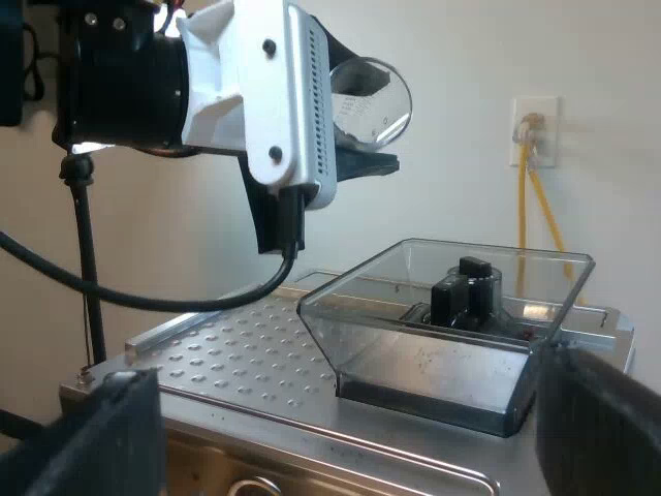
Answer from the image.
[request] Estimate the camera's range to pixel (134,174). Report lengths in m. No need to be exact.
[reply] 1.59 meters
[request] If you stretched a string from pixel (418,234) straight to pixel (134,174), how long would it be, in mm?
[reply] 766 millimeters
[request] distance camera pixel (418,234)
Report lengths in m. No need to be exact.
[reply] 1.25 meters
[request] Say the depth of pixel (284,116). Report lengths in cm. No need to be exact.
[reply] 26 centimeters
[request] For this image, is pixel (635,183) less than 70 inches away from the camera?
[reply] Yes
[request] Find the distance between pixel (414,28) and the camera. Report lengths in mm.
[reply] 1176 millimeters
